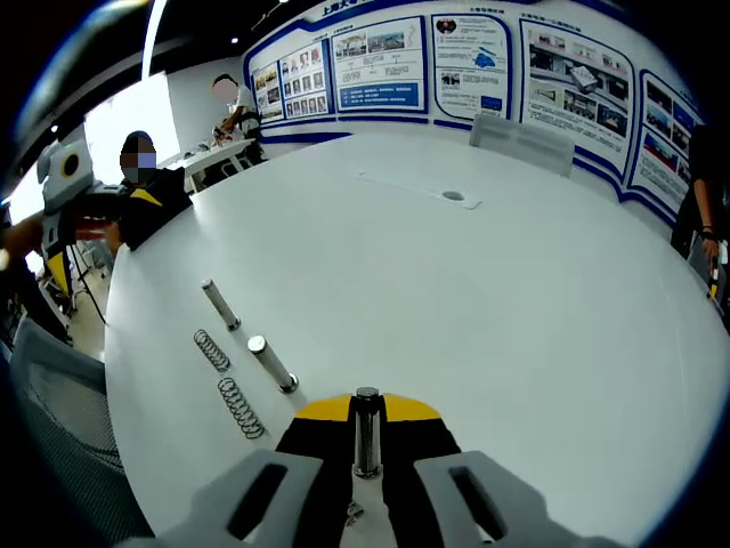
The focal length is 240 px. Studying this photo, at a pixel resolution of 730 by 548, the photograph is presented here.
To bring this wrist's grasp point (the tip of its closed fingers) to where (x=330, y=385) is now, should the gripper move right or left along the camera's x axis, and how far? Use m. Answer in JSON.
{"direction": "left", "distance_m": 0.033}

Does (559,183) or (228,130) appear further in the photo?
(228,130)

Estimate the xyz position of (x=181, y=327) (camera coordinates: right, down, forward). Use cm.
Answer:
(-21.0, 5.0, 20.7)

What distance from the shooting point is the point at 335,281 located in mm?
247

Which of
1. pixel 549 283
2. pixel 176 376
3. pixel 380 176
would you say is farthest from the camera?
pixel 380 176

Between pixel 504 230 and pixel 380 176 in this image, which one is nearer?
pixel 504 230

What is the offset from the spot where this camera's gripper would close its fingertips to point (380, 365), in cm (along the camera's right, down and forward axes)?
(0.4, 0.1, 4.9)

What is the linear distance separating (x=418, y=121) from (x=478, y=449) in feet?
8.029

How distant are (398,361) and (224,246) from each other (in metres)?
0.310

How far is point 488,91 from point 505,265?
6.520 ft

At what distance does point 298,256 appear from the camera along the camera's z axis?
0.284m

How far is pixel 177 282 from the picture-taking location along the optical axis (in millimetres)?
266

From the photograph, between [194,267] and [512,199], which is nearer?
[194,267]

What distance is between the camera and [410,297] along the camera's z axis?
0.224 meters

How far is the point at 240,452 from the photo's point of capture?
0.121 meters

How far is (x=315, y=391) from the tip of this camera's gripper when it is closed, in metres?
0.058

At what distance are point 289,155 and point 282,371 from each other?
2.742ft

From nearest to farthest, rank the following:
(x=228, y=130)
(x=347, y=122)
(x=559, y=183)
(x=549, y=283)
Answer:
1. (x=549, y=283)
2. (x=559, y=183)
3. (x=228, y=130)
4. (x=347, y=122)

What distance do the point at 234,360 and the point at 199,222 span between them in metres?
0.395

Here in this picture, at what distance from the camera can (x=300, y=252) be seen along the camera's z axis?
0.288m

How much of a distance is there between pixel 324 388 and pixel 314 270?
0.454 ft

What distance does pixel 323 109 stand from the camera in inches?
96.83

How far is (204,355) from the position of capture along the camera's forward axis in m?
0.182

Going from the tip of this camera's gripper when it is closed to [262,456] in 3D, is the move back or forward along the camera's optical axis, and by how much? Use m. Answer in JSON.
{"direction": "back", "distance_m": 0.074}

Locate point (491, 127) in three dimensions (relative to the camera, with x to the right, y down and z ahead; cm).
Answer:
(47.9, -61.1, 71.4)

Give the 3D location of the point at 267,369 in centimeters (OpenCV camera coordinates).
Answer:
(-6.5, 5.5, 13.7)

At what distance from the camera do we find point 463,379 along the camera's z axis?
159mm
